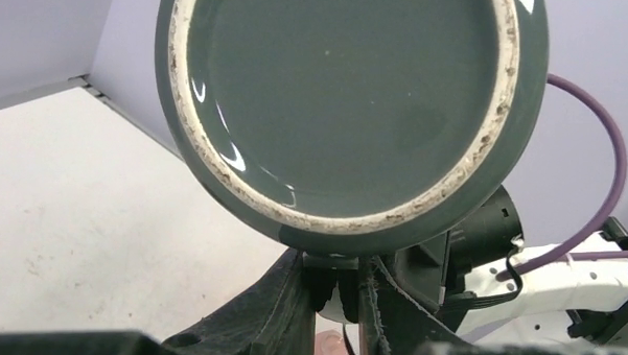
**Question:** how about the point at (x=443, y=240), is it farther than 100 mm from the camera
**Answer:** yep

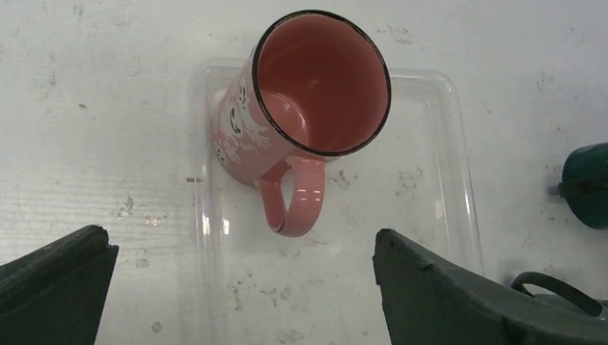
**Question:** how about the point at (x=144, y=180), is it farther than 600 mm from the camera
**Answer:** nope

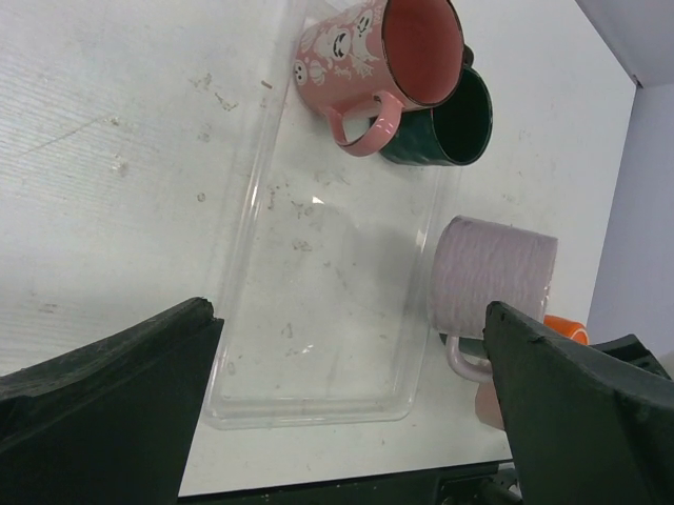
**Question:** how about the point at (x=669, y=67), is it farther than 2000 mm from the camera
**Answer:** nope

